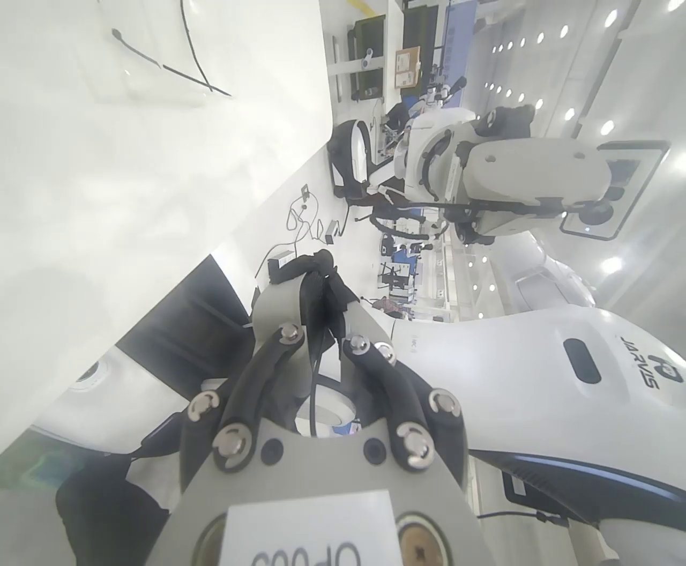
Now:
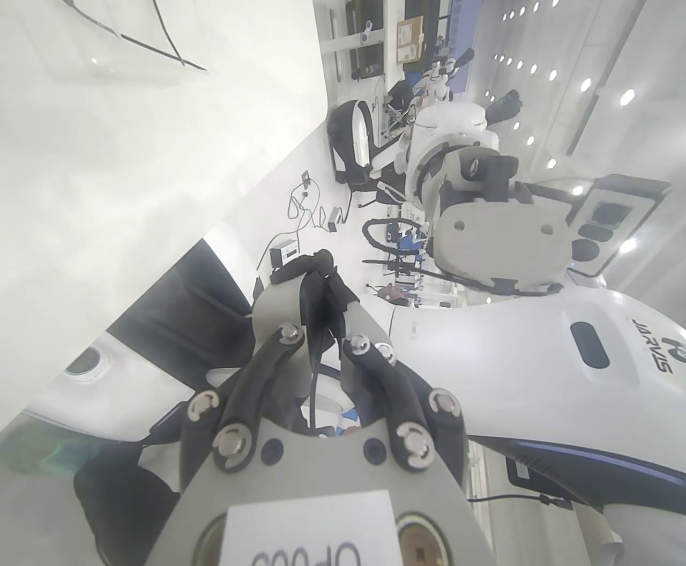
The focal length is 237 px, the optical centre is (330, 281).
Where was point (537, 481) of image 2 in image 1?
[534, 497]
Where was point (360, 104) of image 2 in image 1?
[359, 123]
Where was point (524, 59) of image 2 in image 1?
[512, 88]
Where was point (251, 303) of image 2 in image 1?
[249, 313]
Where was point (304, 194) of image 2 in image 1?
[303, 206]
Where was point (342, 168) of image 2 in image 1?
[340, 183]
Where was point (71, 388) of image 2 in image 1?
[66, 396]
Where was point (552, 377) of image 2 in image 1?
[547, 391]
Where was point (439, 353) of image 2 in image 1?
[439, 366]
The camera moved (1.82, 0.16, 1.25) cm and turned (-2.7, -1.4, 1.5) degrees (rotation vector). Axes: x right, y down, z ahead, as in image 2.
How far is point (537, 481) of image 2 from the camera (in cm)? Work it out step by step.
In image 1: (534, 497)
Lens distortion: small
With the camera's turn undone = (534, 497) rotated by (2.7, 1.4, -1.5) degrees = (541, 476)
Shift in y = 476 − 481 = -5 px, too small to triangulate
Depth by eye ≈ 43.6 cm
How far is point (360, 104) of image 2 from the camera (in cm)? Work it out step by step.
In image 1: (359, 123)
Lens distortion: small
With the camera's turn undone = (359, 123) rotated by (2.7, 1.4, -1.5) degrees = (362, 105)
Shift in x = 362 − 360 = 2 px, too small to triangulate
Depth by eye ≈ 210.2 cm
